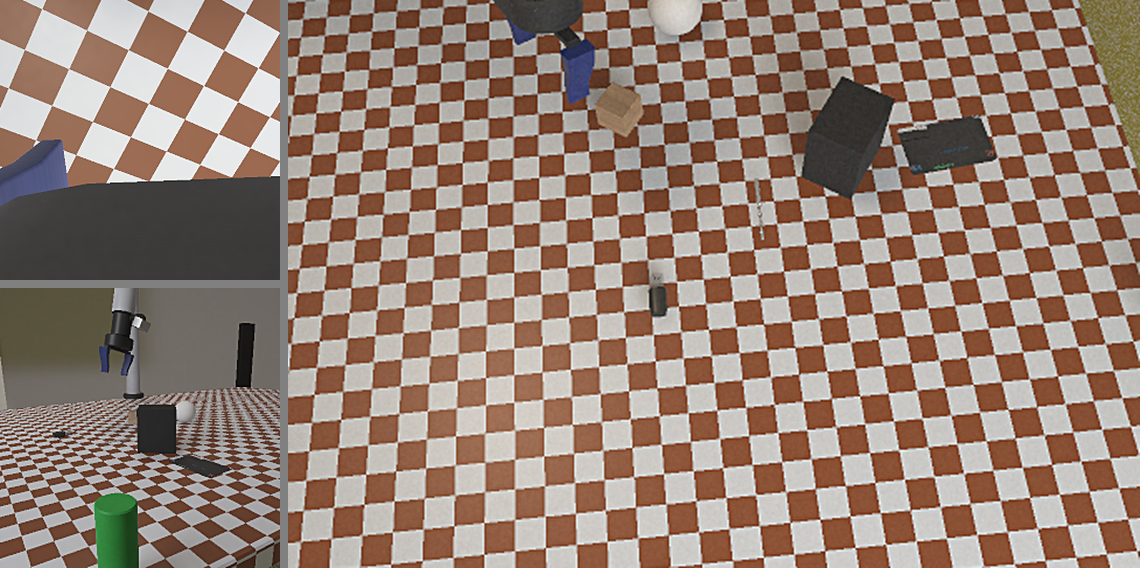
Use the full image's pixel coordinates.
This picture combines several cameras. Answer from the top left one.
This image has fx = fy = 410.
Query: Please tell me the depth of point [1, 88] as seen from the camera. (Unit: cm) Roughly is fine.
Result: 25 centimetres.
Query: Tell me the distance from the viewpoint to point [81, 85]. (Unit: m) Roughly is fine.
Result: 0.25 metres.
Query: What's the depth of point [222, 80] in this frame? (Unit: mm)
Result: 245 millimetres.
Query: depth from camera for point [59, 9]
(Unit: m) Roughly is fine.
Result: 0.22 metres.
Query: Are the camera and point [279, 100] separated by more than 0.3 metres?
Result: No.
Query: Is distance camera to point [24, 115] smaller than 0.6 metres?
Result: Yes.
